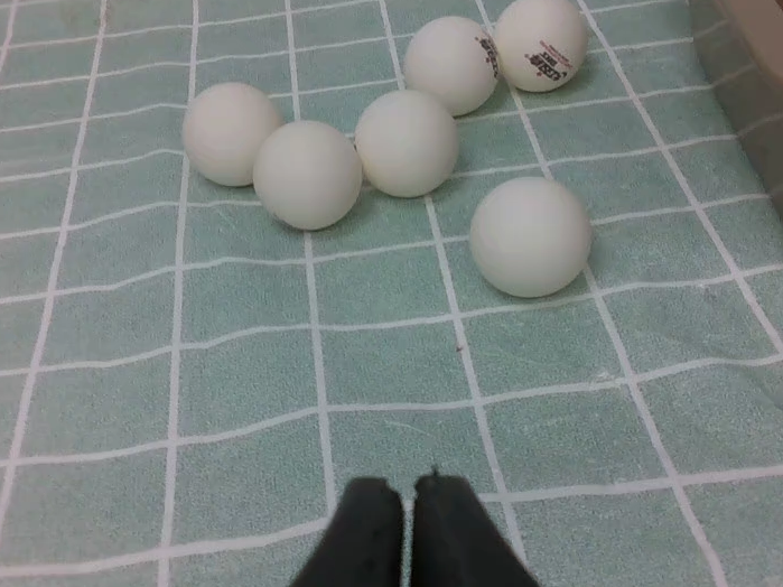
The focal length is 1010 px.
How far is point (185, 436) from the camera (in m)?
0.300
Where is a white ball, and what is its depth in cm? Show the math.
Location: (531, 234)
Opposite edges: (487, 280), (573, 195)
Size in the image = √((573 − 487)² + (280 − 195)²) = 121 px
Real size ≈ 3.9 cm
Distance from the camera = focal length × real size ÷ size in the image = 1010 × 3.9 ÷ 121 = 32.6 cm
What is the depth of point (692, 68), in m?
0.443
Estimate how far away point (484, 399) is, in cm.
30.4
